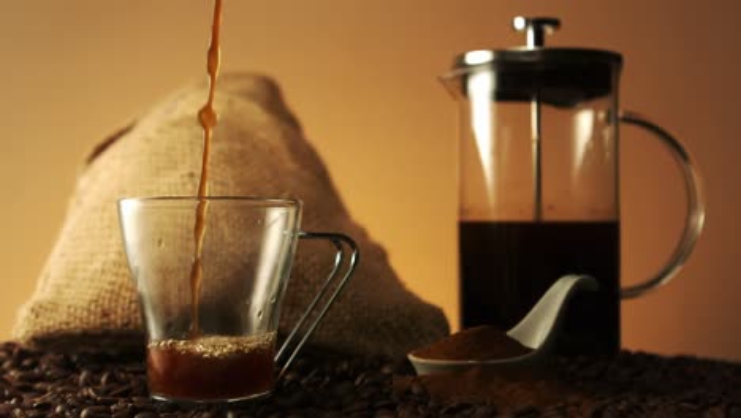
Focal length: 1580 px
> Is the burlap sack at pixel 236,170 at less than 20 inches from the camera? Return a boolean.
False
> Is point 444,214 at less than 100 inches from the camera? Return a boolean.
True
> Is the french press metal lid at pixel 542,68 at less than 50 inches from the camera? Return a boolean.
True
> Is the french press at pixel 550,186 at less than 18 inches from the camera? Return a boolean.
False
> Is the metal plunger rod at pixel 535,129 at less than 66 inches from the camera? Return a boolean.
True
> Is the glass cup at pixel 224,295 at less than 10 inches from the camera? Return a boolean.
False
